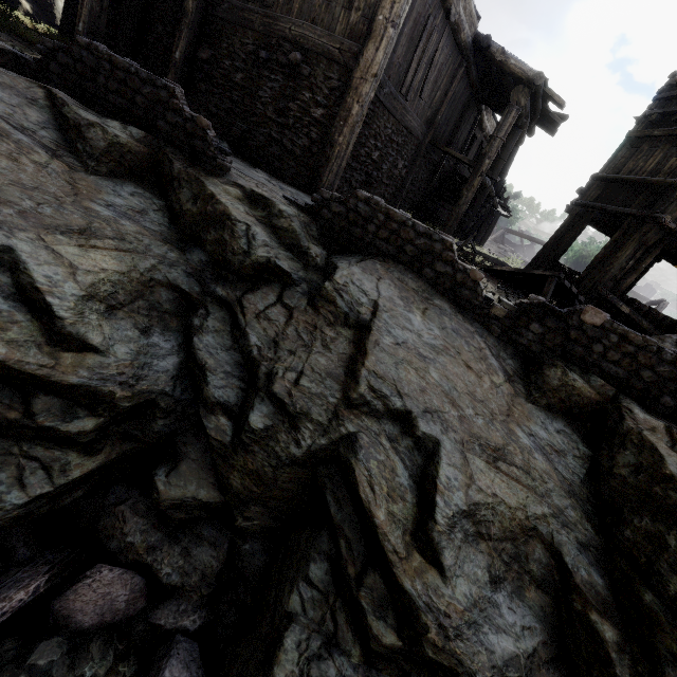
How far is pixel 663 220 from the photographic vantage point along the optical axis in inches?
323

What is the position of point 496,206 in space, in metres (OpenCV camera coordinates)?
(7.97, -6.64, 17.06)

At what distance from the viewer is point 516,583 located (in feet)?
12.5

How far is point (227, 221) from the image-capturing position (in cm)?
504

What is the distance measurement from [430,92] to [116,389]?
10.9m

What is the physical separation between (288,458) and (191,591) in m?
2.16

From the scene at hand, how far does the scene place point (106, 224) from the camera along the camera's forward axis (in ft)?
14.3

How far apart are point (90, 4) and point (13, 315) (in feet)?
23.8

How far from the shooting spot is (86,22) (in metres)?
6.74

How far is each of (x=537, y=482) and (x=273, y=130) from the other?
8.52 metres

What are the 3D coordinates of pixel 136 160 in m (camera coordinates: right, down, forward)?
(-3.01, -2.67, 5.06)

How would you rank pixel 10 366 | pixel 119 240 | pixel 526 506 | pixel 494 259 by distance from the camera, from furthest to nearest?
pixel 494 259 > pixel 119 240 > pixel 526 506 > pixel 10 366

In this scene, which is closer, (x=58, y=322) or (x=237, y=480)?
(x=58, y=322)

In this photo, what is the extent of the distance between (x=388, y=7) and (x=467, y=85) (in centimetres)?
674

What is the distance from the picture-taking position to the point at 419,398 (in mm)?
4152

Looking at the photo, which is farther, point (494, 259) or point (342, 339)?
point (494, 259)

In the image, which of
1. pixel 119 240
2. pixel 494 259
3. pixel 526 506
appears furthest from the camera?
pixel 494 259

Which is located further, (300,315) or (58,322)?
(300,315)

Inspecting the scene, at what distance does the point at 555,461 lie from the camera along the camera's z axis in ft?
14.1

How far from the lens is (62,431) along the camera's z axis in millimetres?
3770

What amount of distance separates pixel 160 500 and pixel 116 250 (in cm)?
326

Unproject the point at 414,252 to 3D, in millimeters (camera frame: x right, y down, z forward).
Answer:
(1197, -1364, 5355)

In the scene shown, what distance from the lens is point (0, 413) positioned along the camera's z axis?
350 cm
